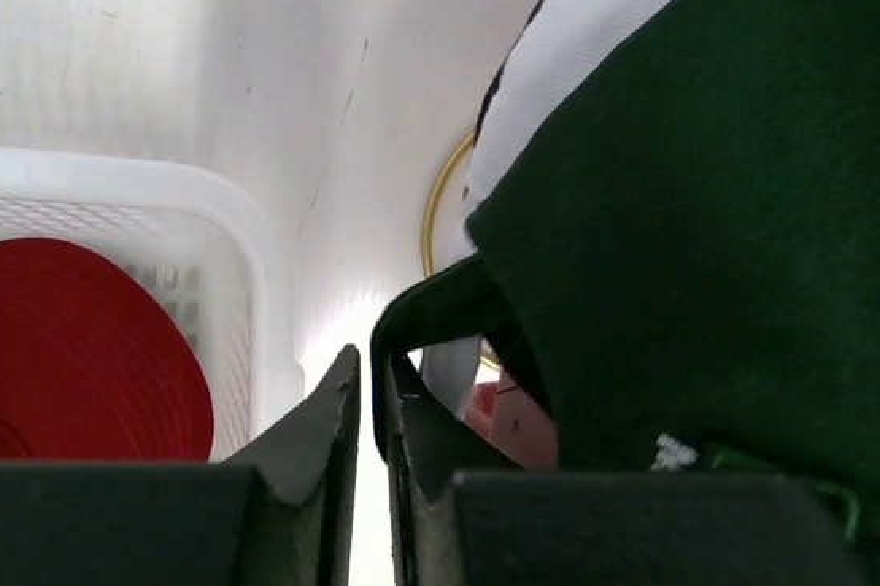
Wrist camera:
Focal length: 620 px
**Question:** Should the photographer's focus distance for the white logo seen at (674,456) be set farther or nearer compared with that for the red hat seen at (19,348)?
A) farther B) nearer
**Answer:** B)

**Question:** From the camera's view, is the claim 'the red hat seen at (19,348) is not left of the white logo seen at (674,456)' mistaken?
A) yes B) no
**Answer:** A)

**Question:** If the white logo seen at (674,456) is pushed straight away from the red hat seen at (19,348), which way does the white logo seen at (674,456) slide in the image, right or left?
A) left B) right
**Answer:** B)

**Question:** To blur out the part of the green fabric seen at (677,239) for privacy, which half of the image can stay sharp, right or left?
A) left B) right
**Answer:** A)

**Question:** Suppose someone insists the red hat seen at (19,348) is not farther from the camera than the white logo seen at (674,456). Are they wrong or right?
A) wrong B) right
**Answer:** A)

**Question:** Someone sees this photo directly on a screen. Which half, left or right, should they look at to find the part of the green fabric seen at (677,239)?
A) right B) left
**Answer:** A)

